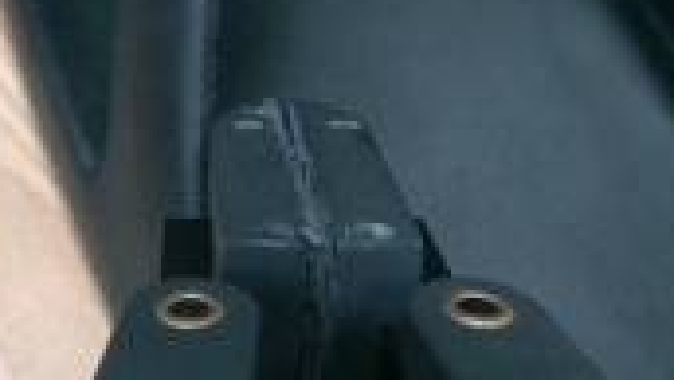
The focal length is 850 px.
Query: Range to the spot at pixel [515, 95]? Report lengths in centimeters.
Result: Approximately 15.6 centimeters.
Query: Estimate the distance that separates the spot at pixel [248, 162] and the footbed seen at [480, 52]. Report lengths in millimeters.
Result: Approximately 83 millimeters.
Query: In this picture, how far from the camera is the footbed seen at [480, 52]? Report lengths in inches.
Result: Approximately 6.5 inches.
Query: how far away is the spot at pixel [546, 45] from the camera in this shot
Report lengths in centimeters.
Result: Approximately 16.3 centimeters.
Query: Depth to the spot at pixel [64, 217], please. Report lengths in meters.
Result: Approximately 0.157 meters.
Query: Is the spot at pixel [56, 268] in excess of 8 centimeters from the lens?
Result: Yes.
